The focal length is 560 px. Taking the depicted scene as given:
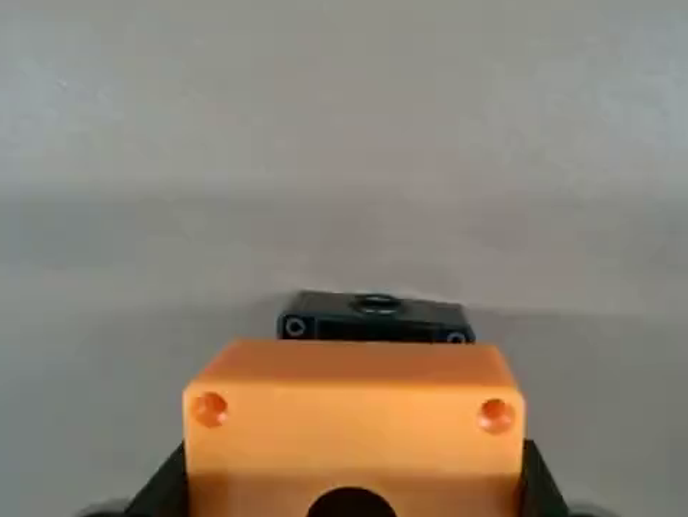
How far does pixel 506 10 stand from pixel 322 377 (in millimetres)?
157

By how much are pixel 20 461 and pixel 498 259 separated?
8.86 inches

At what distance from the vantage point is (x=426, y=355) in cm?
14.9

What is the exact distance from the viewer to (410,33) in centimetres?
21.0

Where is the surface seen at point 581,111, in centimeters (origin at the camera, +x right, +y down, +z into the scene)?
(9.1, -5.6, 20.9)

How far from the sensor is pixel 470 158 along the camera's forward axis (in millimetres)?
216

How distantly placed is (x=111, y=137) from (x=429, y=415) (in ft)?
0.566

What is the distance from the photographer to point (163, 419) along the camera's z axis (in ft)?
0.806

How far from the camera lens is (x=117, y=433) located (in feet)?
0.816

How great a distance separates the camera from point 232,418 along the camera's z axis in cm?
12.6

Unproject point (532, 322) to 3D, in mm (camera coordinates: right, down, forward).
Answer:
(78, 26, 224)

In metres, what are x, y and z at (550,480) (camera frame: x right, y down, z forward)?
(0.043, 0.046, 0.112)

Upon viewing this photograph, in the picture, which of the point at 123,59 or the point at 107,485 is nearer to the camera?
the point at 123,59

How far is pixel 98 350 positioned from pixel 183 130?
0.325 feet

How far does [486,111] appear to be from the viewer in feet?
0.697

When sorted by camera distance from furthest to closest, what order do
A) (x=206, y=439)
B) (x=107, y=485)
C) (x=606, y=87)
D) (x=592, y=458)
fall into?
(x=107, y=485)
(x=592, y=458)
(x=606, y=87)
(x=206, y=439)

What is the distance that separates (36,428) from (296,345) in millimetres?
160

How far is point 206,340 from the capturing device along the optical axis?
238 mm

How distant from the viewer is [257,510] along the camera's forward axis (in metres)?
0.129

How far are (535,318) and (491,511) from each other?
0.373ft

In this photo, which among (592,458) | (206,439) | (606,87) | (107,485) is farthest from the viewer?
(107,485)

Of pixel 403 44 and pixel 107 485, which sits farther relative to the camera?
pixel 107 485

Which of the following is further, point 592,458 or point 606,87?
point 592,458
